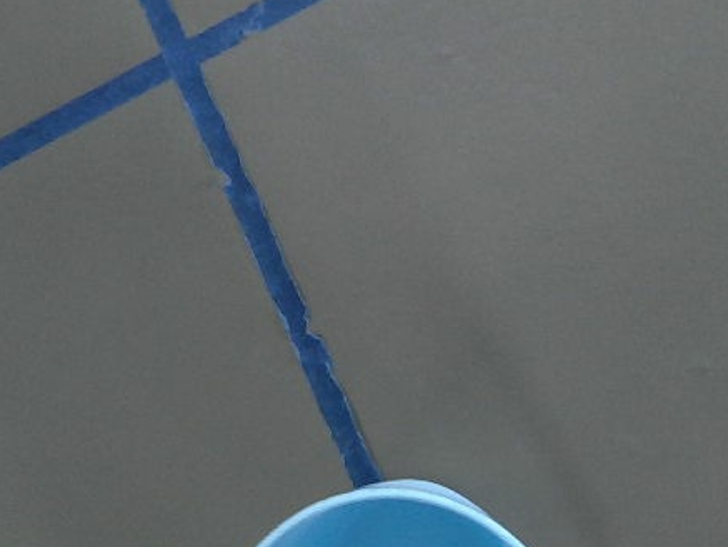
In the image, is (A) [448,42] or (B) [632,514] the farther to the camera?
(A) [448,42]

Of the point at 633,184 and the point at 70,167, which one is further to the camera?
the point at 70,167

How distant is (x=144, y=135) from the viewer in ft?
0.862

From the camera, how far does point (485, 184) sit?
0.812ft

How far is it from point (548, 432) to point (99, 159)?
174mm

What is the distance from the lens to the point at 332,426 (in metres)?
0.245

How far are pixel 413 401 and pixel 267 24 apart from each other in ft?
0.441

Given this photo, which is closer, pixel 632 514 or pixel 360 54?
pixel 632 514

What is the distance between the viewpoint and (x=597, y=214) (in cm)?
24.3

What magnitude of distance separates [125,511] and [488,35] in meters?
0.195

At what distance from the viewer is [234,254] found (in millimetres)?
255

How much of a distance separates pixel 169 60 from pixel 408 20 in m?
0.082

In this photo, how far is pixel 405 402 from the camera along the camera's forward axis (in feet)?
0.797

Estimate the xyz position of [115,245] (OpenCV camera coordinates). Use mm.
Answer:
(-84, -9, 260)

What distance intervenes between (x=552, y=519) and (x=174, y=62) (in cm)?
19.3

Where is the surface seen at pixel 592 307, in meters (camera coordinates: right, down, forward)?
(0.070, 0.011, 0.240)

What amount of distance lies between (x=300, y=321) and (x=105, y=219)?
0.250ft

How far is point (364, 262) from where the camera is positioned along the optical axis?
0.249 m

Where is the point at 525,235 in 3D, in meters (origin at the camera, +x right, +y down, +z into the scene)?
(0.051, -0.012, 0.244)

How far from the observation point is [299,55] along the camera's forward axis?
259 mm

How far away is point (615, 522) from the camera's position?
0.232 m
